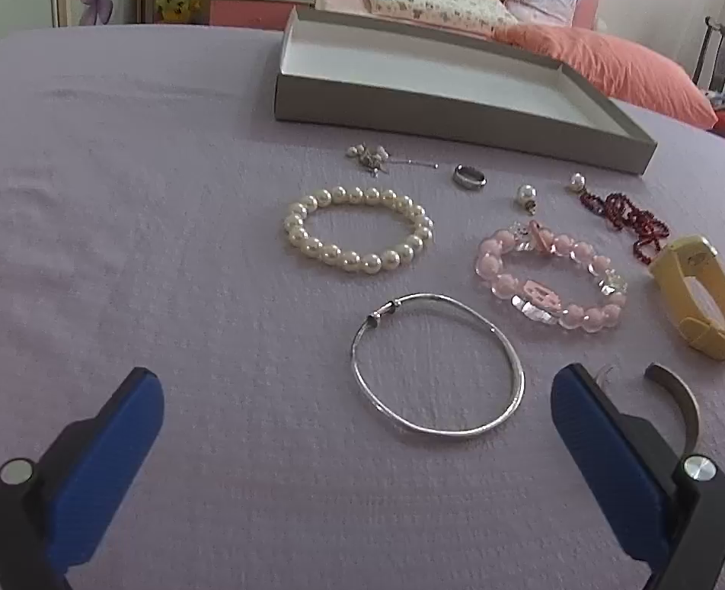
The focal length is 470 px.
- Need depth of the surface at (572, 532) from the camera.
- The surface at (572, 532) sits about 147 mm away.
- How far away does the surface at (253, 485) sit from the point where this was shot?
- I'd say 143 mm.
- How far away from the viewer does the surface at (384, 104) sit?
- Estimated at 301 mm.
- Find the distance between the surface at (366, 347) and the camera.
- Maybe 192 mm.
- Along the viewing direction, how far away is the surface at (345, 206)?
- Its depth is about 252 mm.
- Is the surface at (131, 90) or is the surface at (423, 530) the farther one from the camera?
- The farther one is the surface at (131, 90).
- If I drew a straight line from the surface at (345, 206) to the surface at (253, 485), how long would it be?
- Somewhere around 158 mm.
